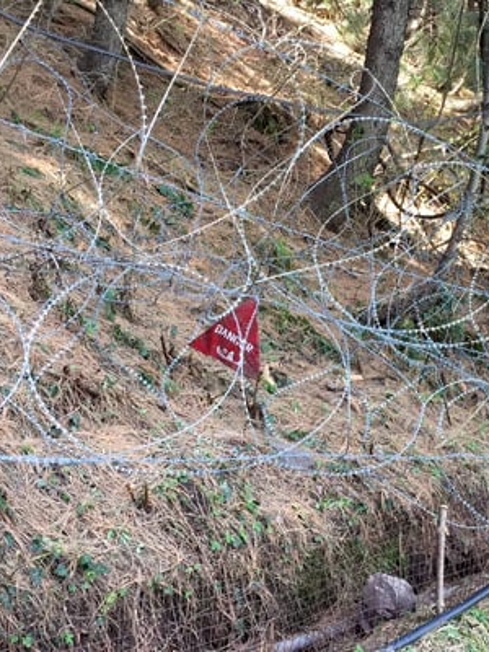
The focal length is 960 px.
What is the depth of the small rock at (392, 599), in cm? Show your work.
Endpoints: (359, 599), (417, 599)
Actual span ≈ 25.0 cm
Span in pixels = 417 - 359 = 58 px
Depth = focal length · actual span / span in pixels = 960 · 25.0 / 58 = 413.8 cm
